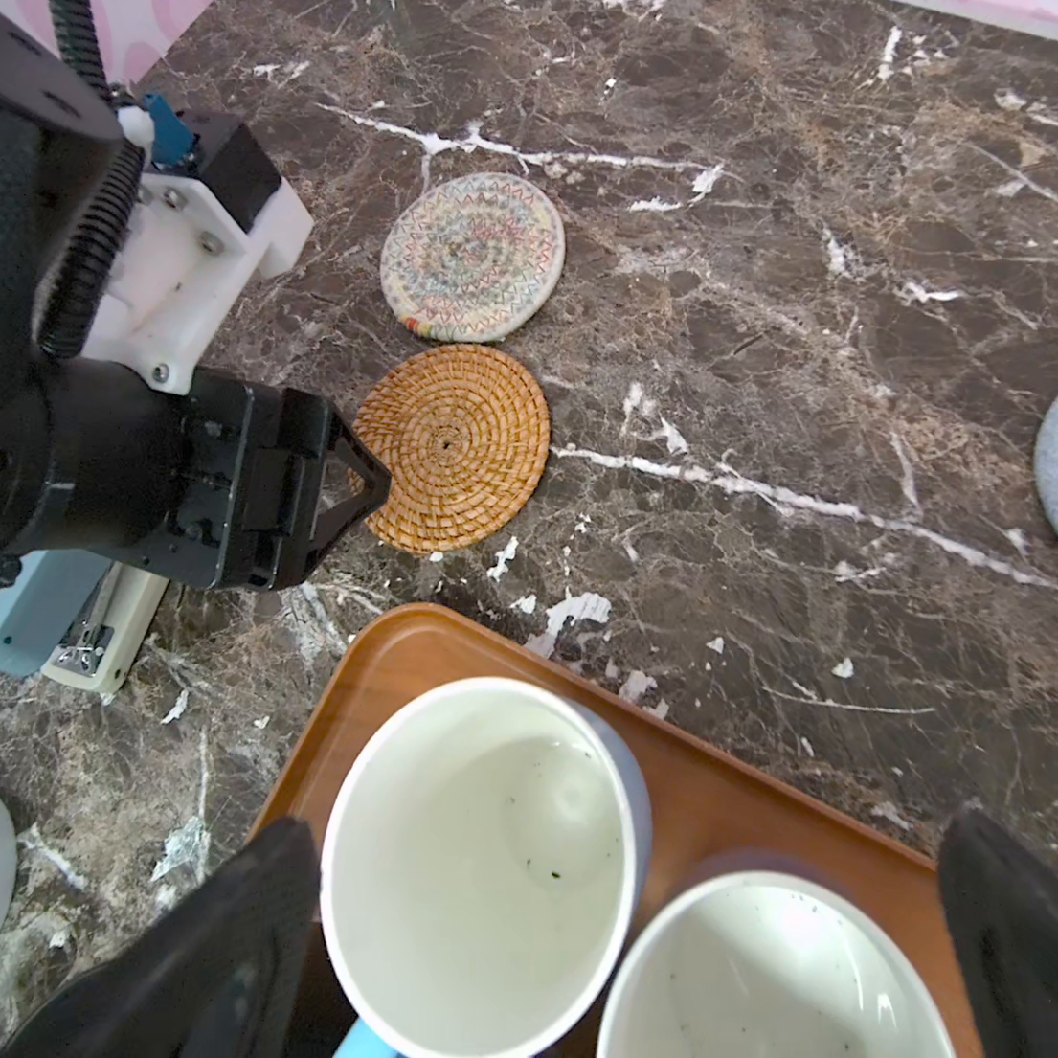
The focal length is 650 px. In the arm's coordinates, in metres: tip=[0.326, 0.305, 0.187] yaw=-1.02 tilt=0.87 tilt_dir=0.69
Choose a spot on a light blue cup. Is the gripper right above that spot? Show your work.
Light blue cup: pixel (421, 896)
Spot straight below the gripper: (690, 796)
Gap right in the picture ≈ -0.077 m
Gap up in the picture ≈ -0.023 m
Picture right, in the arm's axes = (cos(yaw), sin(yaw)) = (cos(-1.02), sin(-1.02)) = (0.523, -0.852)
Picture up, in the arm's axes = (-sin(yaw), cos(yaw)) = (0.852, 0.523)
Move = gap right × picture right + gap up × picture up = -0.077 × (0.523, -0.852) + (-0.023) × (0.852, 0.523) = (-0.060, 0.054) m
Goal = tip + move = (0.326, 0.305) + (-0.060, 0.054) = (0.266, 0.359) m
Distance to move = √((-0.060)² + 0.054²) = 0.081 m
Lined up (within 0.02 m)? 0.081 ≥ 0.02, so no
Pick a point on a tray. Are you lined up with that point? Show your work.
Tray: pixel (728, 812)
Spot straight below the gripper: (690, 796)
Gap right in the picture ≈ 0.014 m
Gap up in the picture ≈ -0.005 m
Picture right, in the arm's axes = (cos(yaw), sin(yaw)) = (cos(-1.02), sin(-1.02)) = (0.523, -0.852)
Picture up, in the arm's axes = (-sin(yaw), cos(yaw)) = (0.852, 0.523)
Move = gap right × picture right + gap up × picture up = 0.014 × (0.523, -0.852) + (-0.005) × (0.852, 0.523) = (0.003, -0.015) m
Goal = tip + move = (0.326, 0.305) + (0.003, -0.015) = (0.329, 0.290) m
Distance to move = √(0.003² + (-0.015)²) = 0.015 m
Lined up (within 0.02 m)? 0.015 < 0.02, so yes
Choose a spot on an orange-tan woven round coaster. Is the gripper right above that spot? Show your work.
Orange-tan woven round coaster: pixel (453, 421)
Spot straight below the gripper: (690, 796)
Gap right in the picture ≈ -0.112 m
Gap up in the picture ≈ 0.163 m
Picture right, in the arm's axes = (cos(yaw), sin(yaw)) = (cos(-1.02), sin(-1.02)) = (0.523, -0.852)
Picture up, in the arm's axes = (-sin(yaw), cos(yaw)) = (0.852, 0.523)
Move = gap right × picture right + gap up × picture up = -0.112 × (0.523, -0.852) + 0.163 × (0.852, 0.523) = (0.080, 0.181) m
Goal = tip + move = (0.326, 0.305) + (0.080, 0.181) = (0.406, 0.486) m
Distance to move = √(0.080² + 0.181²) = 0.198 m
Lined up (within 0.02 m)? 0.198 ≥ 0.02, so no
